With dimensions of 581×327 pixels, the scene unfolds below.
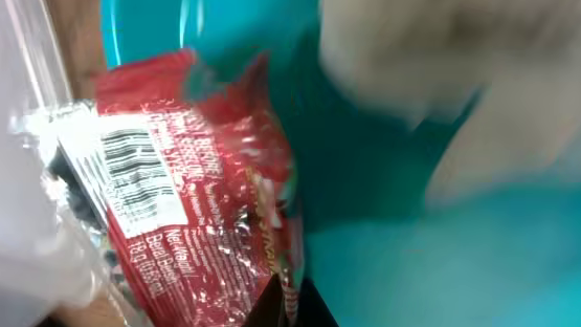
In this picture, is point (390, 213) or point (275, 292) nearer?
point (275, 292)

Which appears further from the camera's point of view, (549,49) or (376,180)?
(376,180)

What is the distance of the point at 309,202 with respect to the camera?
0.364 ft

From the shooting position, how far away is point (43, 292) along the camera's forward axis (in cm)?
18.8

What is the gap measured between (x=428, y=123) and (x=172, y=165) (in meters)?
0.069

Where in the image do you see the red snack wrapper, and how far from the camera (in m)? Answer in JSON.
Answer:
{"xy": [192, 191], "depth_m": 0.091}

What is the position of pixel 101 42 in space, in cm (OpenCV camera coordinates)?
(-6.7, -4.3, 12.0)

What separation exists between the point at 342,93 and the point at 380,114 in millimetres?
12

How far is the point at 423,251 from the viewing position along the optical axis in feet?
0.335

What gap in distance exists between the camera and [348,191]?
0.105 meters

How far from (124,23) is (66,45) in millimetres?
48

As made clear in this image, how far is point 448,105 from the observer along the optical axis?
0.088 m

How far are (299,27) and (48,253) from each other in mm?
167

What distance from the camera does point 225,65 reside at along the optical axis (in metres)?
0.104

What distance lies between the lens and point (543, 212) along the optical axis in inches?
3.44

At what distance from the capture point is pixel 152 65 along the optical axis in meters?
0.090

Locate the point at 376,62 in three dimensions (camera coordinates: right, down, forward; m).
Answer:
(0.023, -0.027, 0.091)
